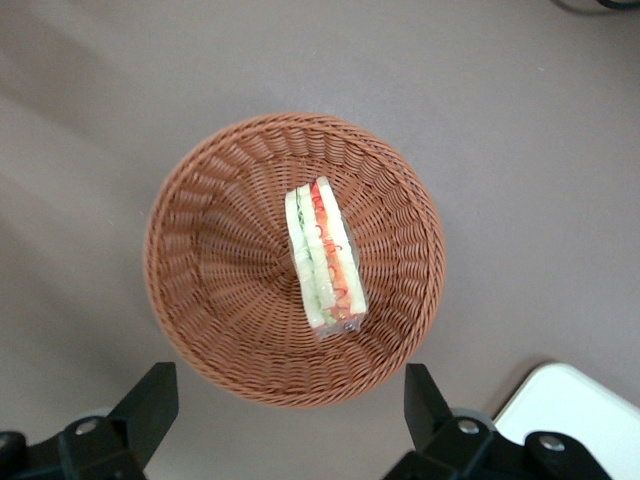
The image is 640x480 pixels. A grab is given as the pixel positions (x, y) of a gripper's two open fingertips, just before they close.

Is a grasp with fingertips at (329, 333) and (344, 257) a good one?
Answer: No

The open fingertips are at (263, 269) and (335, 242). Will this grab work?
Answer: No

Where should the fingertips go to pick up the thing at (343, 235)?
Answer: [[284, 291], [376, 259]]

